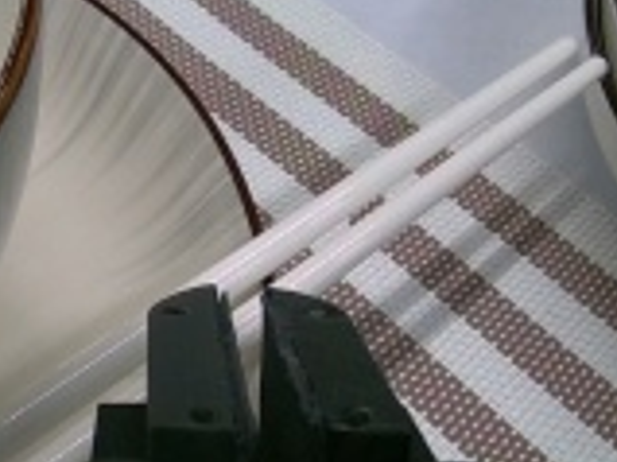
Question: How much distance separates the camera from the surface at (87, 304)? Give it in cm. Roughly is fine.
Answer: Approximately 14 centimetres.

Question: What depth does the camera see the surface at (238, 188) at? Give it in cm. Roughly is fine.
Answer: Approximately 13 centimetres.

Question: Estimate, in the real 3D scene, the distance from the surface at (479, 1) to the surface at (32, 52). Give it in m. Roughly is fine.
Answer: Approximately 0.17 metres.

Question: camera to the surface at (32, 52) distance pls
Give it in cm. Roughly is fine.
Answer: Approximately 9 centimetres.

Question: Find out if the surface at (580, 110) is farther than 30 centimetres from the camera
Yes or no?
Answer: No.

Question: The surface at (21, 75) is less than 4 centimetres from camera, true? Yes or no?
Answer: No.

